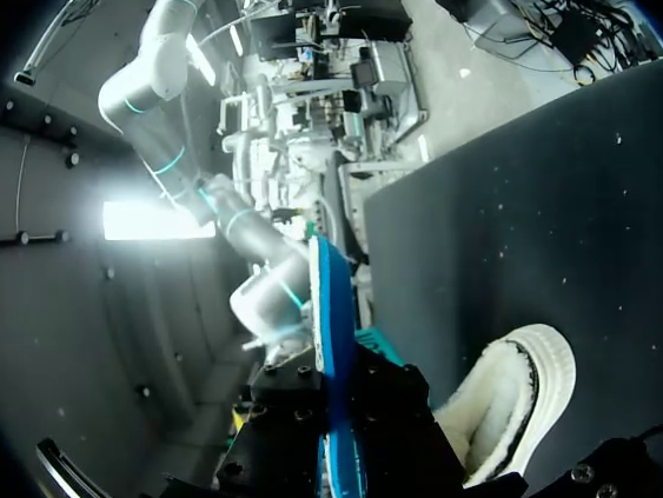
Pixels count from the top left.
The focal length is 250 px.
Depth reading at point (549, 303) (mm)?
126
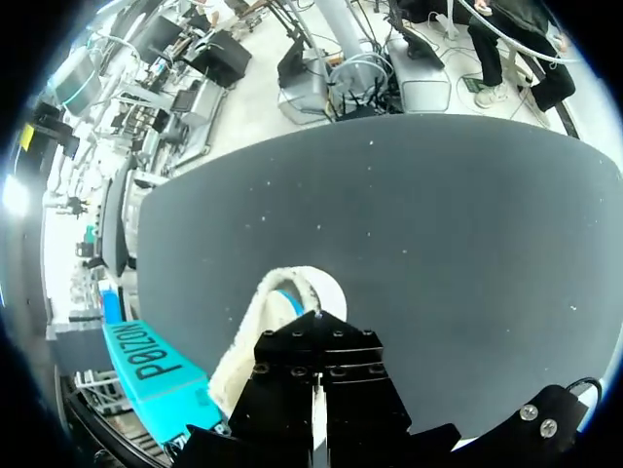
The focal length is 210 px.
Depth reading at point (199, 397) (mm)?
243
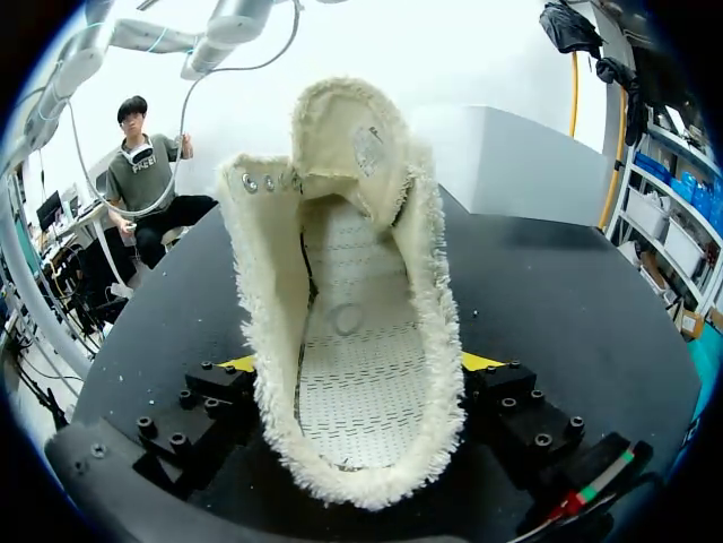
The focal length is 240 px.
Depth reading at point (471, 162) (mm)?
257
